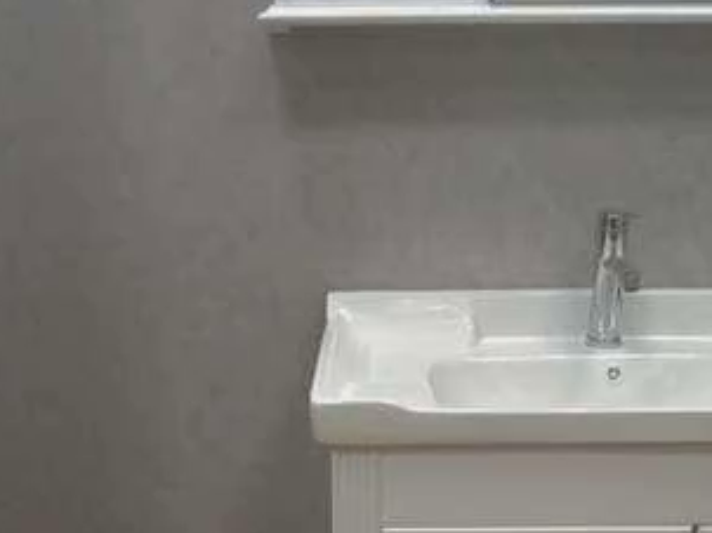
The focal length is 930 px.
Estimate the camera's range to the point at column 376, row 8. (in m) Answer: 1.23
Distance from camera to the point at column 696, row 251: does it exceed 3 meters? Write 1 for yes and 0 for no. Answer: 0
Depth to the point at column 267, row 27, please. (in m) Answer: 1.34
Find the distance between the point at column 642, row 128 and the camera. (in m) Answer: 1.35
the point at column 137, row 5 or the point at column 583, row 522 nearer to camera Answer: point at column 583, row 522
